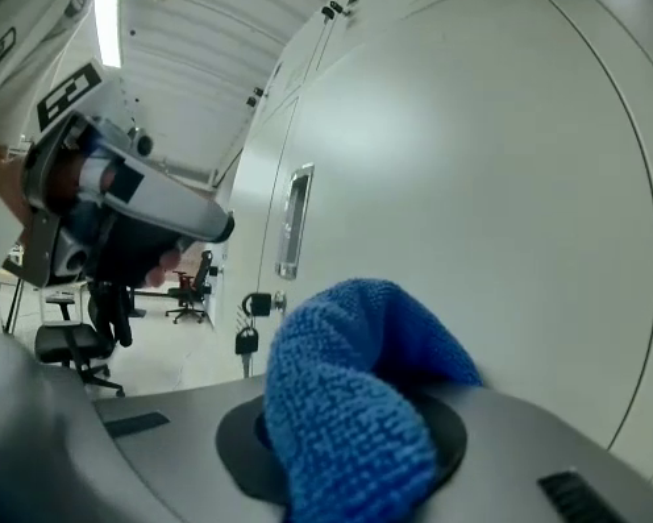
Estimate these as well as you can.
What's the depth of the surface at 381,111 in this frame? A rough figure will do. 0.12 m.
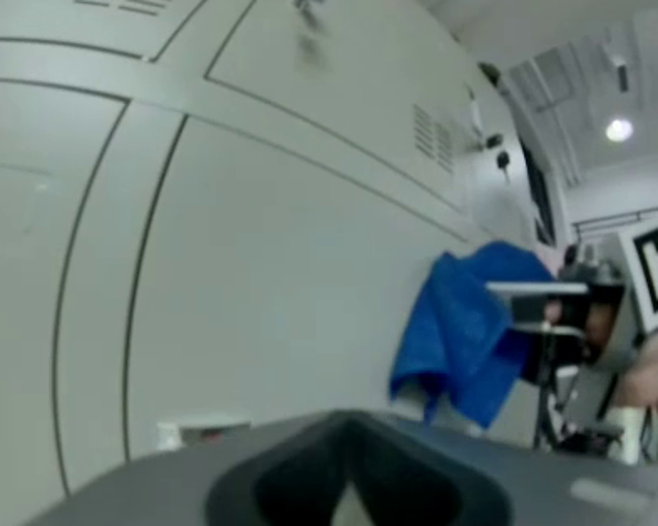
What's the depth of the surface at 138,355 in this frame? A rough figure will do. 0.09 m.
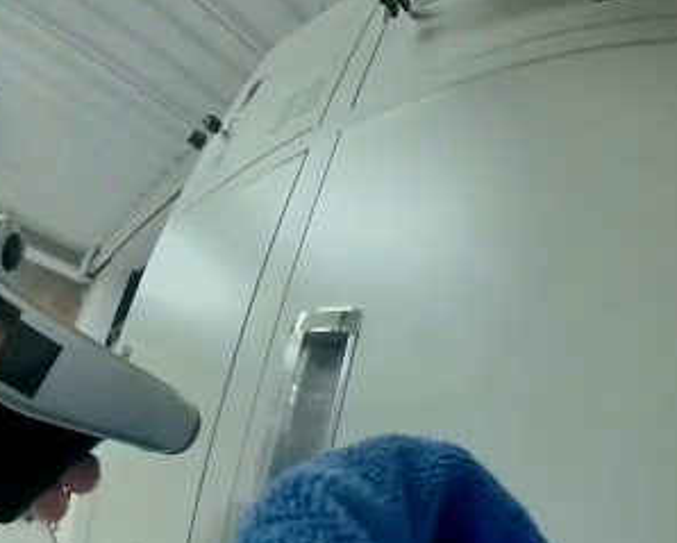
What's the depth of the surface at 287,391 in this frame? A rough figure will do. 0.15 m.
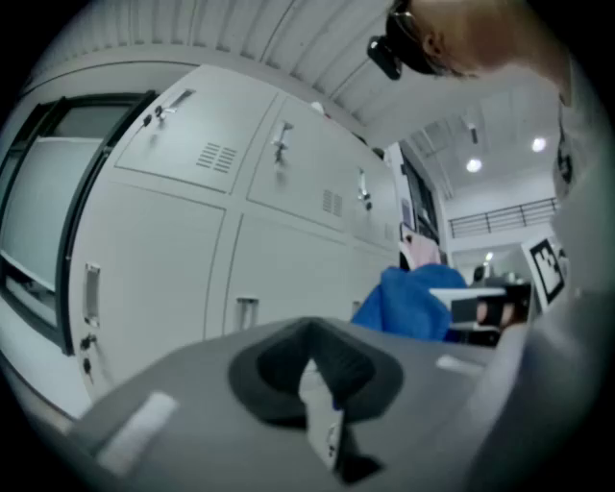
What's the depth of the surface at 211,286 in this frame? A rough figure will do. 0.21 m.
